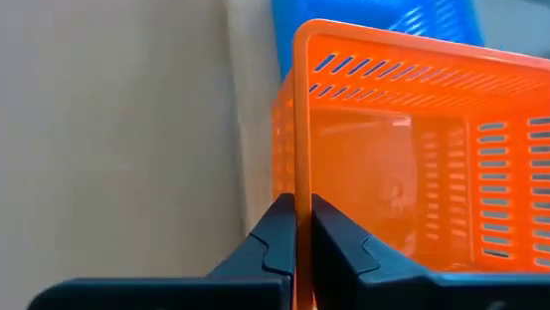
Work out whether pixel (507, 111) or pixel (349, 242) is the more distant one. Answer in a sentence. Answer: I think pixel (507, 111).
Need depth of pixel (123, 255) from the camera. Tell me briefly. Answer: Looks like 0.213 metres.
depth from camera for pixel (539, 91)
Tell me briefly. Answer: Maybe 0.157 metres.
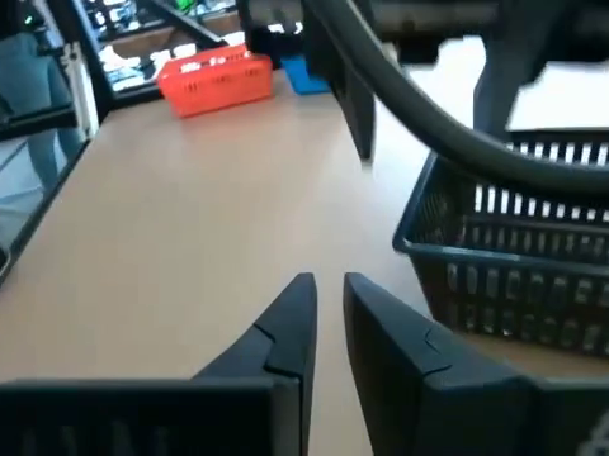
Work out whether pixel (119, 172) or pixel (70, 272) is the more distant one. Answer in a sentence. Answer: I think pixel (119, 172).
Need depth of pixel (12, 346) from the camera. Tell me briefly. Answer: Looks like 0.243 metres.
depth from camera for pixel (138, 374)
Tell me briefly. Answer: Maybe 0.207 metres.
